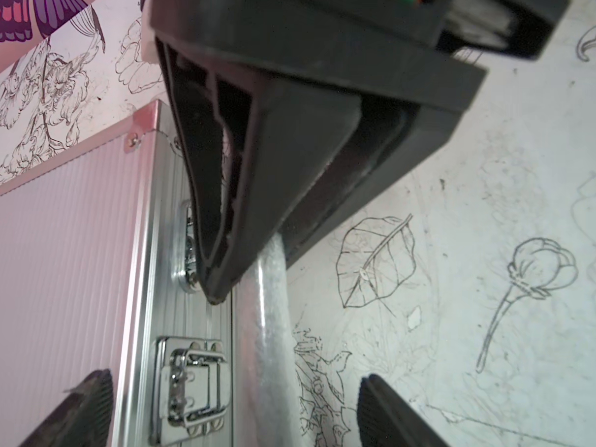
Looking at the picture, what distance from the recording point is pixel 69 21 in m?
0.358

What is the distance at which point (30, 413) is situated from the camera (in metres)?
0.117

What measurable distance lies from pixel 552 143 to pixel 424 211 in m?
0.056

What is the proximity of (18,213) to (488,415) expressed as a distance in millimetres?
246

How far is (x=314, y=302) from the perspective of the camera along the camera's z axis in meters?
0.170

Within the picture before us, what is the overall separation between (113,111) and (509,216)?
293 millimetres

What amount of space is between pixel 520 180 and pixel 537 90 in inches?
1.70

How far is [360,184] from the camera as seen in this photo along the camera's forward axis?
90 mm

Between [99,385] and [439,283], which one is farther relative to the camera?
[439,283]

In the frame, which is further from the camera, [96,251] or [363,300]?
[363,300]

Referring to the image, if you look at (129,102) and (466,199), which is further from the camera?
(129,102)

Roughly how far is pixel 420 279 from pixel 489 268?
0.086 ft

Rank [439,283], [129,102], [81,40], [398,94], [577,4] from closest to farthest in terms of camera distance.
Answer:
1. [398,94]
2. [439,283]
3. [577,4]
4. [129,102]
5. [81,40]

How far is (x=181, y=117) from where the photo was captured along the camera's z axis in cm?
9.6

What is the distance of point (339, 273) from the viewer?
0.560 ft

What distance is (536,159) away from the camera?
163 mm

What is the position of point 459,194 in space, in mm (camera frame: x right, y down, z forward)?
(71, -13, 167)

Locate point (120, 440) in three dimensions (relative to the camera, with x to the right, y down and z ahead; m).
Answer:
(-0.050, 0.057, 0.088)

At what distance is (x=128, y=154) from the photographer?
13.7 centimetres

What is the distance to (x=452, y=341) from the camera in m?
0.150

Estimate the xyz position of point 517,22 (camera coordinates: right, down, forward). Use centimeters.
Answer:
(5.0, -4.4, 8.6)

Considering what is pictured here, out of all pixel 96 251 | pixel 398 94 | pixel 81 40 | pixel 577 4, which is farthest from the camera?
pixel 81 40
